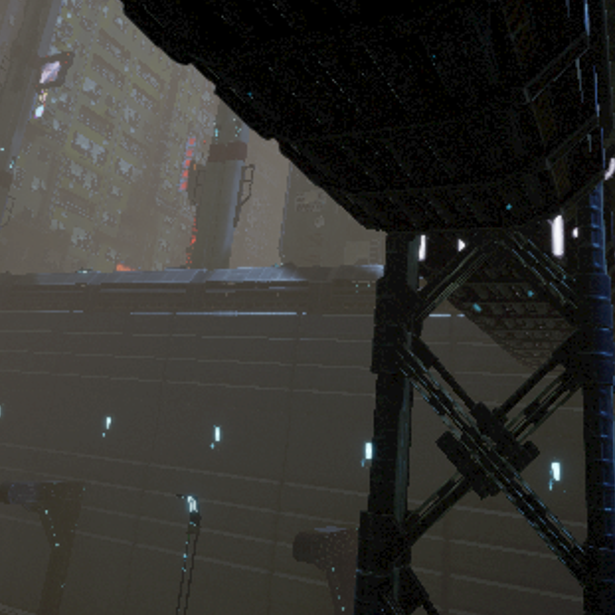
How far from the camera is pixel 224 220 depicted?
108ft

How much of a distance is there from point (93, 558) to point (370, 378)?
13.1 metres

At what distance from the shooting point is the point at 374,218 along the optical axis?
814 cm

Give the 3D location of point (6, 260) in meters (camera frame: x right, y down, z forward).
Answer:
(-27.54, -4.78, 59.02)

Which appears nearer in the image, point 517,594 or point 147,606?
point 517,594

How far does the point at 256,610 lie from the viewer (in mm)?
23114

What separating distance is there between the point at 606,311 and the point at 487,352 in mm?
13867

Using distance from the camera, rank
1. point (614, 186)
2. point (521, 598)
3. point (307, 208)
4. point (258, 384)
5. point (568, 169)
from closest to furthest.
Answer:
1. point (568, 169)
2. point (614, 186)
3. point (521, 598)
4. point (258, 384)
5. point (307, 208)

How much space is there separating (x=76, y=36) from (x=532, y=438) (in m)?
57.1

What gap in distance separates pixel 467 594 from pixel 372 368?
557 inches

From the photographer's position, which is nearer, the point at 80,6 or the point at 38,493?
the point at 38,493

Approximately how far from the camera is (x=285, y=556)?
2280 centimetres

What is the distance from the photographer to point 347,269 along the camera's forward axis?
2501 centimetres

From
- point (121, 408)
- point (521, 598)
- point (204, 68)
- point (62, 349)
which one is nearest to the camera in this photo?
point (204, 68)

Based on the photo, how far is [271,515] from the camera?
76.6 feet

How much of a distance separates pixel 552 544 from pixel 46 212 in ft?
194

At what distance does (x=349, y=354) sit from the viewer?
2326cm

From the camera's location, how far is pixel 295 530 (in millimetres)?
22826

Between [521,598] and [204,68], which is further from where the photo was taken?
[521,598]

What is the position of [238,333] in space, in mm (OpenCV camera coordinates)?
(-2721, 832, 25665)

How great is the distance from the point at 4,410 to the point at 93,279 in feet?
23.1

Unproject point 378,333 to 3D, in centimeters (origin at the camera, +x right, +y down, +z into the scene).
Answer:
(97, 29, 862)

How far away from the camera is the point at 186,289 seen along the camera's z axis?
91.2 ft
